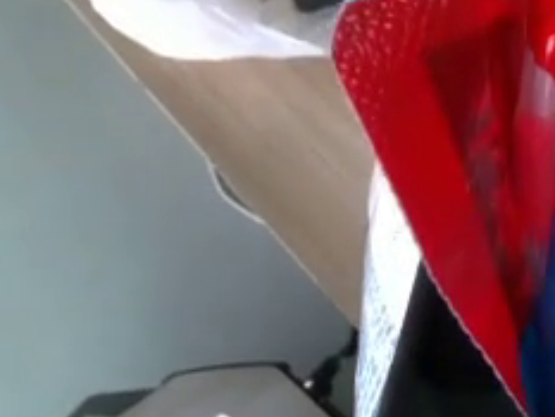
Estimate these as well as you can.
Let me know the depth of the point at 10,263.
Around 1.50 m
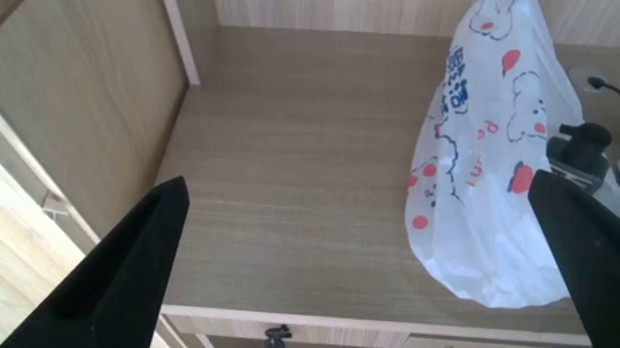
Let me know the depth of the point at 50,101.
Around 0.38 m
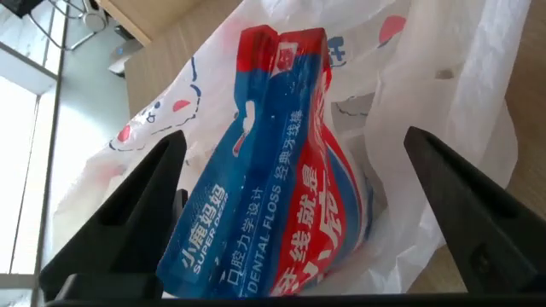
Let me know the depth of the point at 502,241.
Around 0.07 m
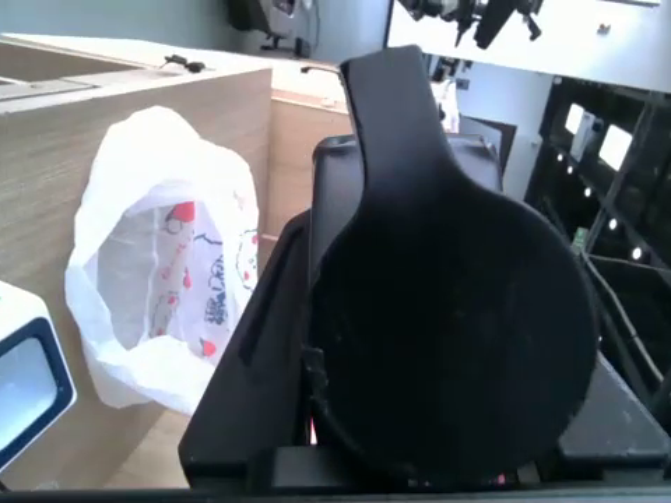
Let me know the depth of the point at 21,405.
Around 0.35 m
